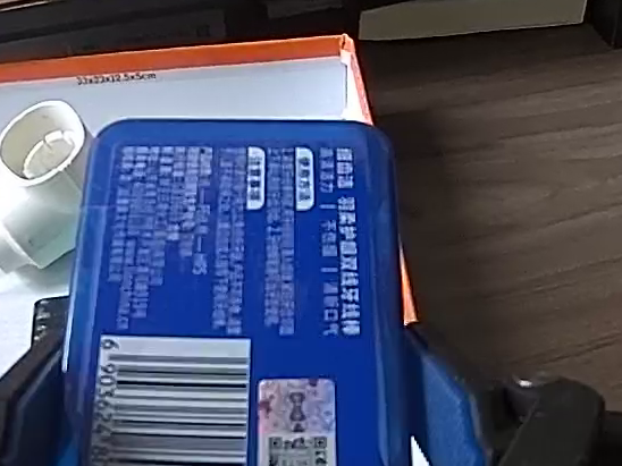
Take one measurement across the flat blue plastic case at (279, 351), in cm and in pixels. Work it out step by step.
Real size ≈ 5.3 cm
Endpoints: (66, 349), (414, 353)
Size in the image = √((414 - 66)² + (353 - 349)²) = 348 px
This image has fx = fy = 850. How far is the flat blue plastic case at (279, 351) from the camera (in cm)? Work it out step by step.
Depth = focal length · real size / size in the image = 850 · 5.3 / 348 = 12.9 cm
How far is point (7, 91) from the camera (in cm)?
42.4
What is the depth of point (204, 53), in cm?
41.4
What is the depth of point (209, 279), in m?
0.132
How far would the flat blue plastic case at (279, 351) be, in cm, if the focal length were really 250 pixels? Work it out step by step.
Depth = focal length · real size / size in the image = 250 · 5.3 / 348 = 3.8 cm
